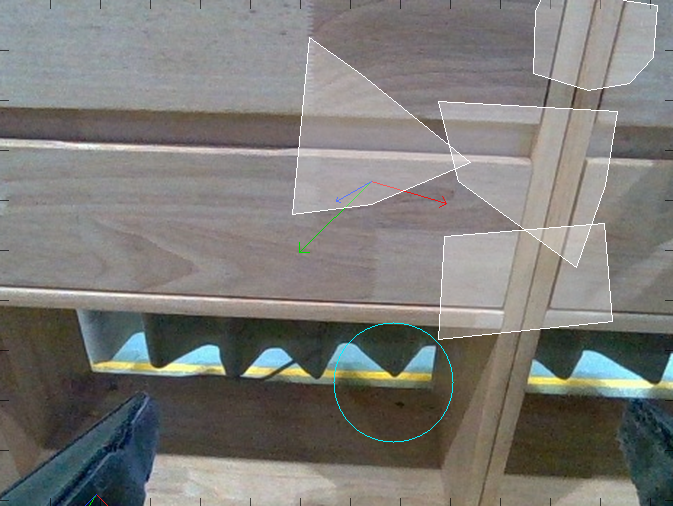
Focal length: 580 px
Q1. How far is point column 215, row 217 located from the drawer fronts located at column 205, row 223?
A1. 10 millimetres

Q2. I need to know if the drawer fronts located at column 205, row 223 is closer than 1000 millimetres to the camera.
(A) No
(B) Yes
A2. B

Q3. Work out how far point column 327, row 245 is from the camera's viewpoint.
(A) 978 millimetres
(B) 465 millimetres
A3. B

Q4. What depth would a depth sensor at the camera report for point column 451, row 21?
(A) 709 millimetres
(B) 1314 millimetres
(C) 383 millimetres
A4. C

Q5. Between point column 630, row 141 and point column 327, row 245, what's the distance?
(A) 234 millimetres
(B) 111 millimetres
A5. A

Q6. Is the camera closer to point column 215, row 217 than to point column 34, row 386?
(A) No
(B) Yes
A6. B

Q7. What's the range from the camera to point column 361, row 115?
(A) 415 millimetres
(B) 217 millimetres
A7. A

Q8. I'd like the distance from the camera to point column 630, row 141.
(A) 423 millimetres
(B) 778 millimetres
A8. A

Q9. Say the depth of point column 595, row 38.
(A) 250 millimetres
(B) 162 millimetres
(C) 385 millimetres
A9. C

